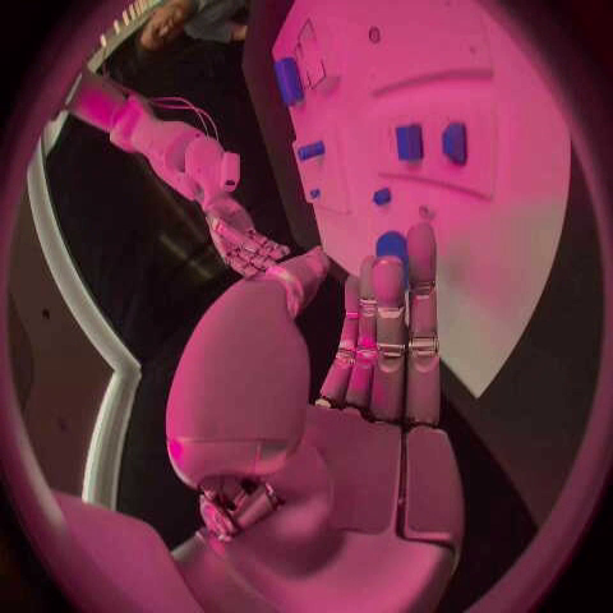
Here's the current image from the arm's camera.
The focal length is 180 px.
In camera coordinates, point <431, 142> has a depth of 3.3 in.
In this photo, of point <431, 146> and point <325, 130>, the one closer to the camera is point <431, 146>.
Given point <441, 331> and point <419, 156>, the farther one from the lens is point <441, 331>.
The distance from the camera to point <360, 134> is 5.7 in.
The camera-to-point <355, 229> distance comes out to 9.6 in.
